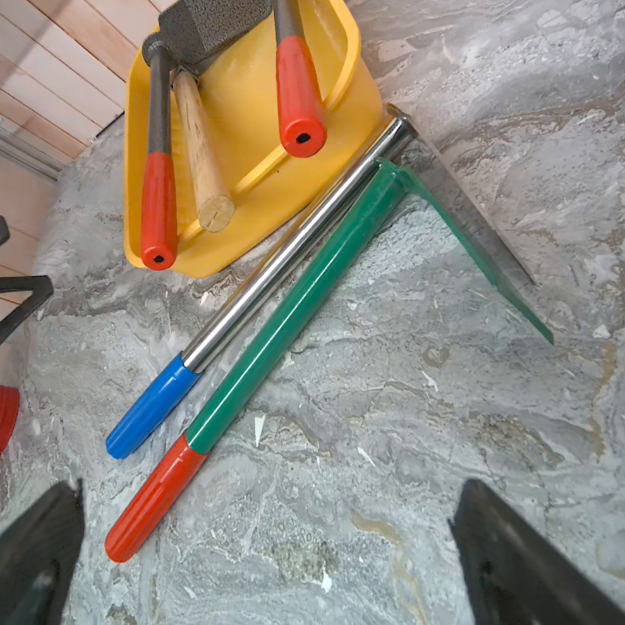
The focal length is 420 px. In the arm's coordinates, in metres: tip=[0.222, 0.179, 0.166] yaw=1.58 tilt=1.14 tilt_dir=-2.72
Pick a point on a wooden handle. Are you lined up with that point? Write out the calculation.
Wooden handle: pixel (212, 195)
Spot straight below the gripper: (499, 519)
Error right in the image ≈ -0.105 m
Error up in the image ≈ 0.171 m
Image right, in the arm's axes = (cos(yaw), sin(yaw)) = (cos(1.58), sin(1.58)) = (-0.009, 1.000)
Image up, in the arm's axes = (-sin(yaw), cos(yaw)) = (-1.000, -0.009)
Move = error right × image right + error up × image up = -0.105 × (-0.009, 1.000) + 0.171 × (-1.000, -0.009) = (-0.170, -0.107) m
Target = tip + move = (0.222, 0.179) + (-0.170, -0.107) = (0.052, 0.072) m
Length of the move = √((-0.170)² + (-0.107)²) = 0.201 m
Lined up (within 0.02 m)? 0.201 ≥ 0.02, so no
